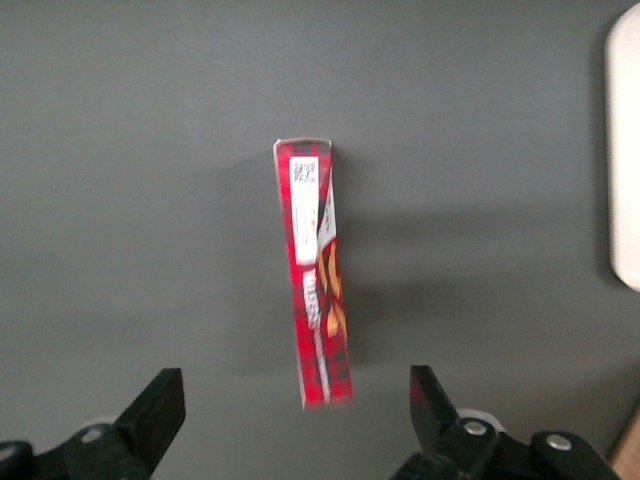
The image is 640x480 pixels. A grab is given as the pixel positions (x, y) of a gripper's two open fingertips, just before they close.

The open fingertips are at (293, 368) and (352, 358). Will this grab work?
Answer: No

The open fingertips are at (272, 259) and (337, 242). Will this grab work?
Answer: Yes

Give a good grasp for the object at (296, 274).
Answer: [[280, 277], [336, 272]]

